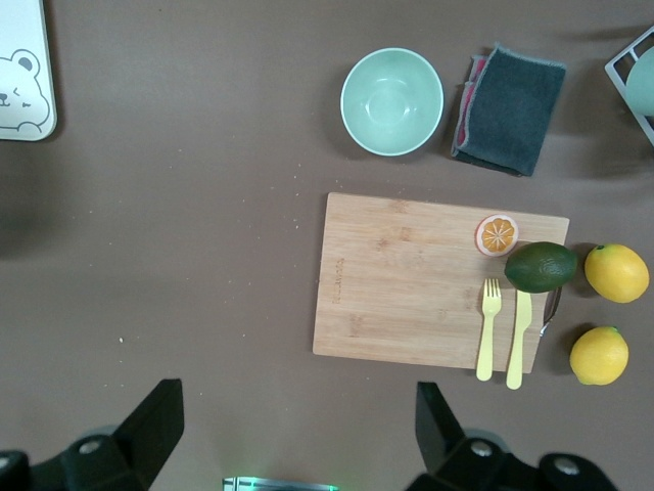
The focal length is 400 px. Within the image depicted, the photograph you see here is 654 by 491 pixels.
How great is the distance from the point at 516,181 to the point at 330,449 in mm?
500

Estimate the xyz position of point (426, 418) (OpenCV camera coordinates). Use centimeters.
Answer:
(3.2, 5.7, 13.0)

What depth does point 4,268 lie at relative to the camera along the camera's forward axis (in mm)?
573

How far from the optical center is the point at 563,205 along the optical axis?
540 mm

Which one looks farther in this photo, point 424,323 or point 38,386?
point 38,386

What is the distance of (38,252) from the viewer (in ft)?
1.86

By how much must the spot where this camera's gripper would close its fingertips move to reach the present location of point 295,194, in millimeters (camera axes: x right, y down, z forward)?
(-35, -131, 378)

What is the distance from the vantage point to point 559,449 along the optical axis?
633mm

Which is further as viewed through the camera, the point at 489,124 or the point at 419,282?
the point at 419,282

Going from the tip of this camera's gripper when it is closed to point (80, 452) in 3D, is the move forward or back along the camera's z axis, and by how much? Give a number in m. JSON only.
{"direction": "back", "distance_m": 0.062}

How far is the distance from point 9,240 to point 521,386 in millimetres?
790

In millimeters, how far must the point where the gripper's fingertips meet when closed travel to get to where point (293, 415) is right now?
509

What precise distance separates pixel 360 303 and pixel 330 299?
4.3 cm

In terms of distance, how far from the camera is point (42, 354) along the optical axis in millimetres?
605

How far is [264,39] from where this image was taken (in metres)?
0.49

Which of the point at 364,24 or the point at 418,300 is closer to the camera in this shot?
the point at 364,24

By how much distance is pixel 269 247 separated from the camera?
0.56 meters

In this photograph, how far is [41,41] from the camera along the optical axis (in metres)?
0.50

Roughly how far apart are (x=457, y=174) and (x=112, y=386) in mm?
610

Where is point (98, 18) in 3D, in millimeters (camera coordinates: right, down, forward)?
(-290, -287, 493)

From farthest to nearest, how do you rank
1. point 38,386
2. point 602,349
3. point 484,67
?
point 38,386 > point 602,349 > point 484,67

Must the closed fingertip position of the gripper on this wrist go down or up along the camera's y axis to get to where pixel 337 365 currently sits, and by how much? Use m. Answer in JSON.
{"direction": "down", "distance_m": 0.121}

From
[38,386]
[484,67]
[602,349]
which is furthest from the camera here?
[38,386]

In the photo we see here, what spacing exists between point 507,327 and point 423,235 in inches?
7.37

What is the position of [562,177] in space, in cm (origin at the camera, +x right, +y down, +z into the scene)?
(31.5, -9.4, 53.1)

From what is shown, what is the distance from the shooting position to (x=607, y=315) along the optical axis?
0.58m

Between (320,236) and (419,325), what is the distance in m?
0.19
